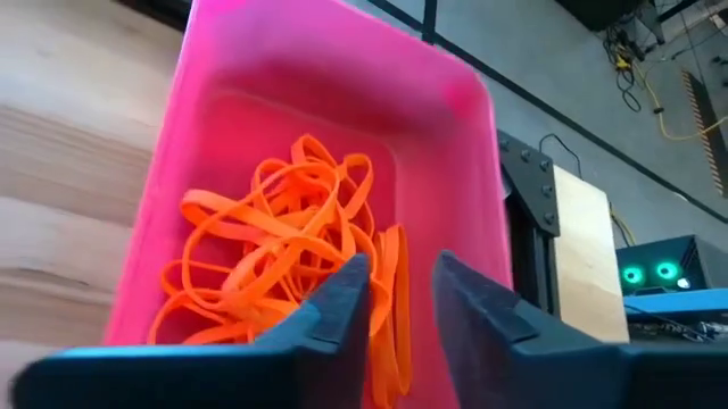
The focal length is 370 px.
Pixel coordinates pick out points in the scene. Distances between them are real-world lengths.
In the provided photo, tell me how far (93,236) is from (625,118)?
322.4cm

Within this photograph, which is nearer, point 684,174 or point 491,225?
point 491,225

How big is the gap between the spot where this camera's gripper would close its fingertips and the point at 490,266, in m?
0.06

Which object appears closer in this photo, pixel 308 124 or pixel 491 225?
pixel 491 225

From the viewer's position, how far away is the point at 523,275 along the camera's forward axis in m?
0.23

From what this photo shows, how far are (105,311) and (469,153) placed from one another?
0.16 meters

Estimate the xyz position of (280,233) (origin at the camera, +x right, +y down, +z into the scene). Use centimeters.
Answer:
(-3.4, 1.1, 13.9)

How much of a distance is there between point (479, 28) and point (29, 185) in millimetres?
2199

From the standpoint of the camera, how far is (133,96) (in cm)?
15.5

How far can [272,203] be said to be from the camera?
155 mm

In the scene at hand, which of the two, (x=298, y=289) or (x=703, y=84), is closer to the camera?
(x=298, y=289)

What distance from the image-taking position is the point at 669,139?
2.94 metres

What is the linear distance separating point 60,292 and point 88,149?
5.4cm

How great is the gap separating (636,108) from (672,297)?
7.883 feet

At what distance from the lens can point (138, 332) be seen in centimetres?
12.8

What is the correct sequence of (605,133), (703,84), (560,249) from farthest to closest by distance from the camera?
(703,84)
(605,133)
(560,249)

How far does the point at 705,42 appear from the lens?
3.73 meters

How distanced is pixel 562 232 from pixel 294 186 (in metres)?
0.22

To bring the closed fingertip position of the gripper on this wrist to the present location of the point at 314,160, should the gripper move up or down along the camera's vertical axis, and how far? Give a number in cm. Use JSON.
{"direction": "up", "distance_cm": 3.9}

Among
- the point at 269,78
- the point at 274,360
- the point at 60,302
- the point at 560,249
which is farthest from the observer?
the point at 560,249

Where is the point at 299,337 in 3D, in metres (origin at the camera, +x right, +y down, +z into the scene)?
(-0.012, 0.021, 0.059)

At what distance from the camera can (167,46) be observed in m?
0.17

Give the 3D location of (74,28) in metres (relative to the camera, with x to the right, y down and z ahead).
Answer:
(-0.123, -0.073, 0.151)

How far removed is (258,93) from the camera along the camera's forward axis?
17.2 cm

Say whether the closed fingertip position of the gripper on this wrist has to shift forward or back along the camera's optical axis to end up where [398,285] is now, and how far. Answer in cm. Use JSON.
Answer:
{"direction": "forward", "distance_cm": 5.8}

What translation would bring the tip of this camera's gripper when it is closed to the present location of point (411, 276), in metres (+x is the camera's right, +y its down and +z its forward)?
(0.008, 0.016, 0.067)

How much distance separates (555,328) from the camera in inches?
2.47
